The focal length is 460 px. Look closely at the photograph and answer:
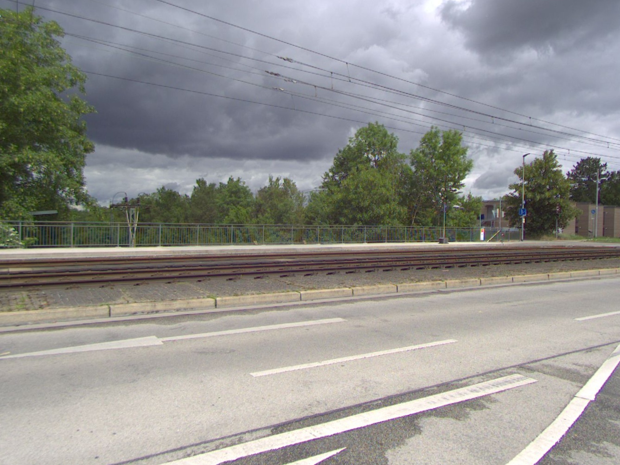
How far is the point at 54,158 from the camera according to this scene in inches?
846

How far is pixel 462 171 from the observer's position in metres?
43.7

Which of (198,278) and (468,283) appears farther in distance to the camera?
(468,283)

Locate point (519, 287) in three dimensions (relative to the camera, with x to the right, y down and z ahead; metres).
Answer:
(5.20, 1.30, 11.47)

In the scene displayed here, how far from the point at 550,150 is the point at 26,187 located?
50.8 m

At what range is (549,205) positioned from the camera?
5262cm

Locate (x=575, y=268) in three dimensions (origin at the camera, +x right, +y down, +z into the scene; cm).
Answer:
(880, 115, 1537)

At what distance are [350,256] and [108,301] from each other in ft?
34.3

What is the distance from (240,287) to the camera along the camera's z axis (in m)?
9.22

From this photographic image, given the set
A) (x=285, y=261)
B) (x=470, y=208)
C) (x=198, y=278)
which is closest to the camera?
(x=198, y=278)

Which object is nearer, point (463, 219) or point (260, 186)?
point (463, 219)

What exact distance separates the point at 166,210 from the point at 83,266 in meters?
61.9

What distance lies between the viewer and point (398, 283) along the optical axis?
10.9 meters

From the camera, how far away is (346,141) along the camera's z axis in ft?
152

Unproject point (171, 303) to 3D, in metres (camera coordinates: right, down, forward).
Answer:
(-2.40, 1.19, 7.89)

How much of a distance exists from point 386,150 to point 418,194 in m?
6.34

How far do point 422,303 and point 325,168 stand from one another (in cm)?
4503

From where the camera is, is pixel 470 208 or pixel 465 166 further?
pixel 470 208

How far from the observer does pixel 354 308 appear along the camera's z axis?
830cm

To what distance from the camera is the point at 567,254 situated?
68.9ft

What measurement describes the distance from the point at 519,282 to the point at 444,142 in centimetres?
2915

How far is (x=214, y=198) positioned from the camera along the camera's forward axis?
59.0 m

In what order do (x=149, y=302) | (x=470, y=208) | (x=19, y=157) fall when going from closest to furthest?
1. (x=149, y=302)
2. (x=19, y=157)
3. (x=470, y=208)
